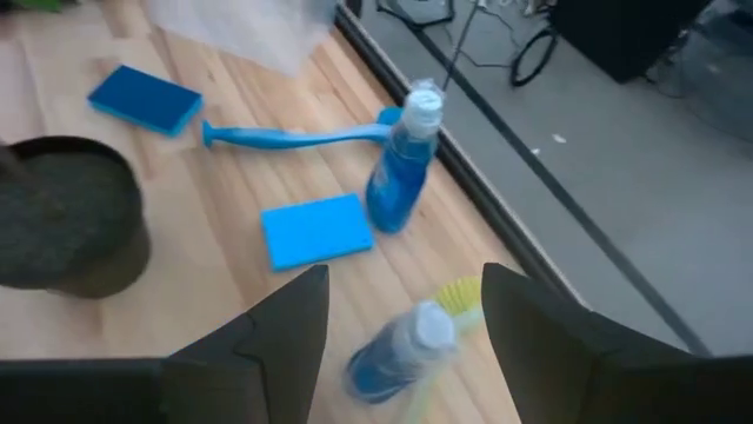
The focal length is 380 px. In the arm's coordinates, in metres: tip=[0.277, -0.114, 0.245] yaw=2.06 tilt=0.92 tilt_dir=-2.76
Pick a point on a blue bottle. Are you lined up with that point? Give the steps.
Blue bottle: pixel (400, 346)
Going straight down, the gripper lands at: (341, 390)
Offset right in the picture ≈ 0.023 m
Offset up in the picture ≈ 0.007 m
Picture right, in the arm's axes = (cos(yaw), sin(yaw)) = (cos(2.06), sin(2.06)) = (-0.470, 0.883)
Picture up, in the arm's axes = (-sin(yaw), cos(yaw)) = (-0.883, -0.470)
Move = offset right × picture right + offset up × picture up = 0.023 × (-0.470, 0.883) + 0.007 × (-0.883, -0.470) = (-0.017, 0.017) m
Target = tip + move = (0.277, -0.114) + (-0.017, 0.017) = (0.260, -0.097) m
Length of the move = √((-0.017)² + 0.017²) = 0.024 m
Lined up (within 0.02 m)? 0.024 ≥ 0.02, so no
